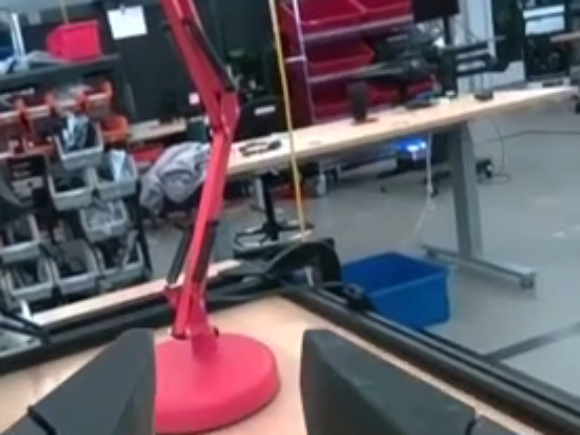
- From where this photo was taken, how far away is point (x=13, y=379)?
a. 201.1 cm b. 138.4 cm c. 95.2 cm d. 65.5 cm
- d.
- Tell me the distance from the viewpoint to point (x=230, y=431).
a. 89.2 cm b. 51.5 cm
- b.
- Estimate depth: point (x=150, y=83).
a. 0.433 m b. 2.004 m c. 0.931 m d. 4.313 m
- d.
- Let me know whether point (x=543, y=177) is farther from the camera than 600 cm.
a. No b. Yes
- a.
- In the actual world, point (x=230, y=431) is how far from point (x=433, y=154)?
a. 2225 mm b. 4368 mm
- b.
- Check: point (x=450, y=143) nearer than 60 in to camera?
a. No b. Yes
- a.
